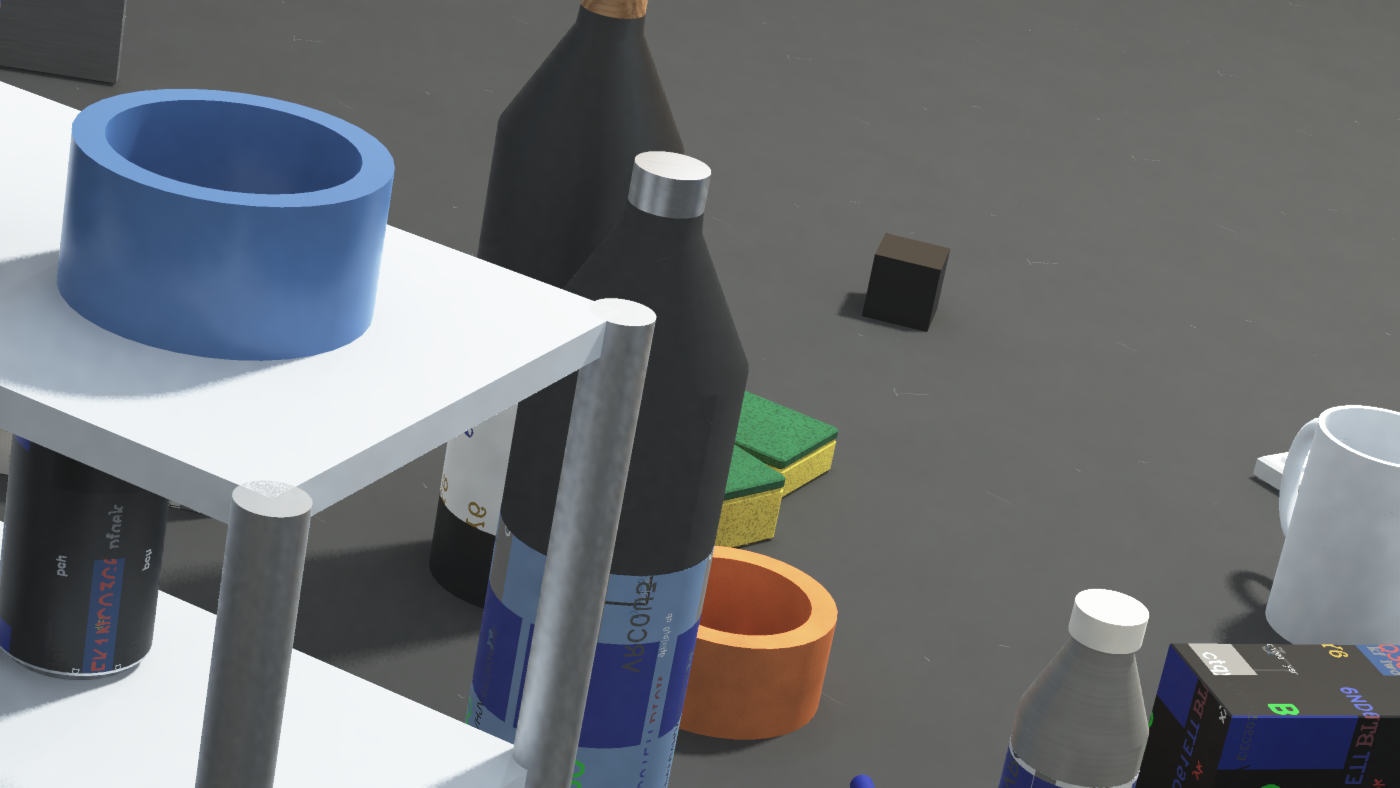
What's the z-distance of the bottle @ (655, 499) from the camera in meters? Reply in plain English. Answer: 1.23 metres from the camera.
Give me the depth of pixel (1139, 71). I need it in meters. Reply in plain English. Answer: Somewhere near 2.56 metres.
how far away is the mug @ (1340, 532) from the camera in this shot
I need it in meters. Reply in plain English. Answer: 1.62 metres.
